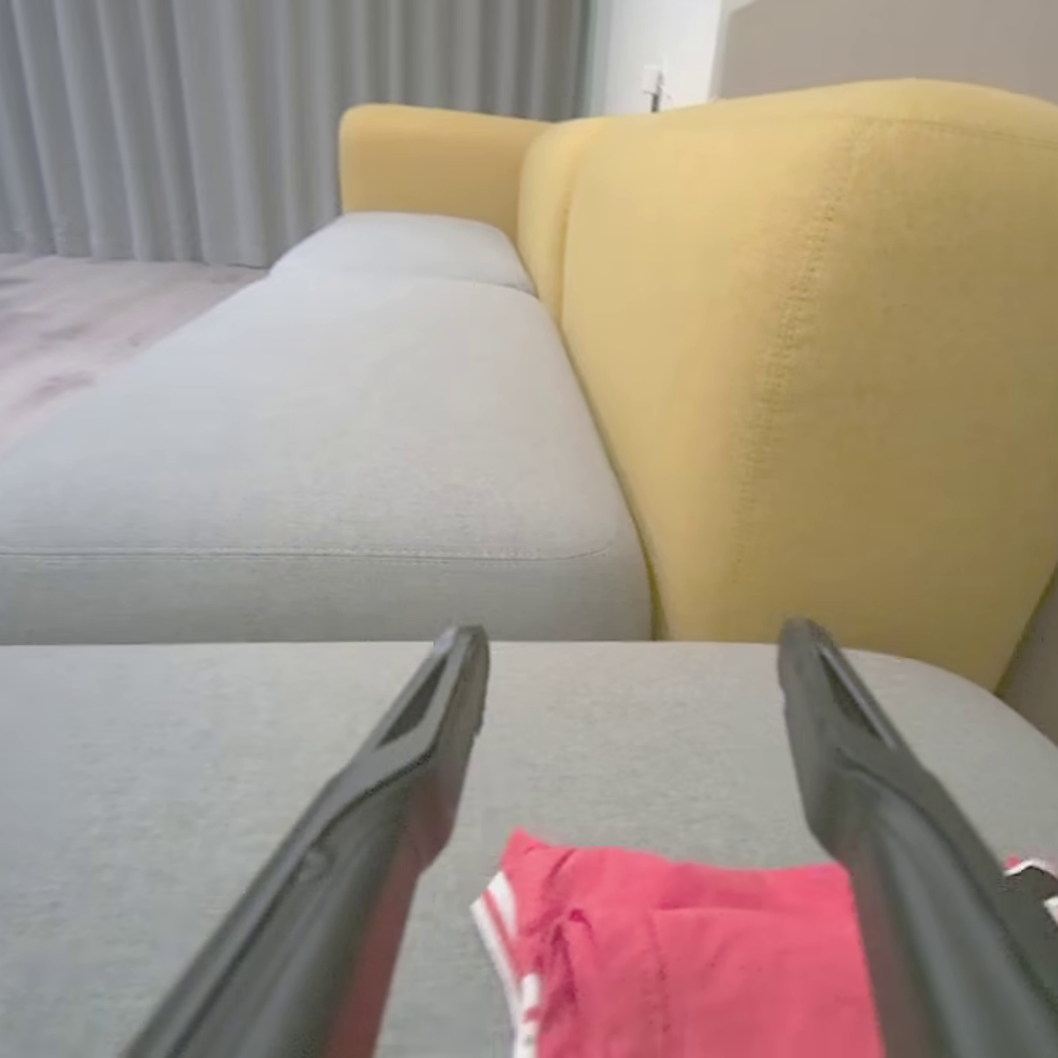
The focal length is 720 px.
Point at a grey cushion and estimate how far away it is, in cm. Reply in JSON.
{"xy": [324, 479], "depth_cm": 57.6}
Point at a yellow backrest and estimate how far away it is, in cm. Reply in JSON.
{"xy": [866, 254], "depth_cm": 43.1}
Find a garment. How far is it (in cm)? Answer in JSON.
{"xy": [663, 957], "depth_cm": 19.1}
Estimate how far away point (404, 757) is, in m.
0.08
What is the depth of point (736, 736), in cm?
34.5
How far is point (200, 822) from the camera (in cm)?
25.9
